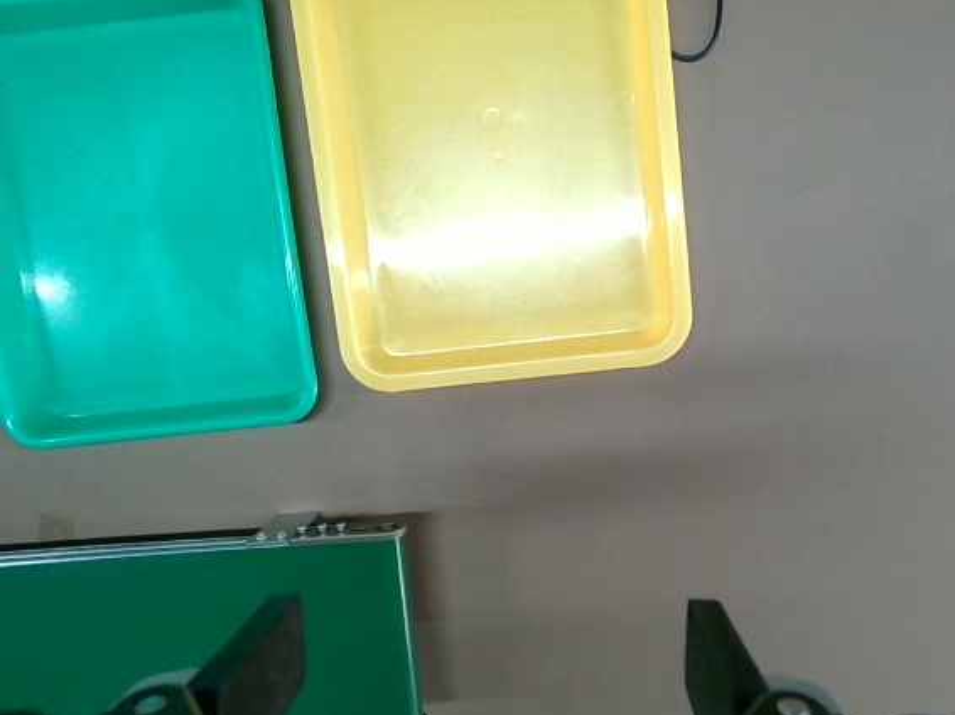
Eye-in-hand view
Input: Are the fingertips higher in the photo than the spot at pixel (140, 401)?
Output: no
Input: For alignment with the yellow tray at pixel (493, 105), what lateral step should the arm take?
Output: left: 2.4 cm
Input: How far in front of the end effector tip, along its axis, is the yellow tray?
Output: 35.8 cm
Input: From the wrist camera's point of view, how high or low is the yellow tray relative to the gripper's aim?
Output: up: 22.6 cm
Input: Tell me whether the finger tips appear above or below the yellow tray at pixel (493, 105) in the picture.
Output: below
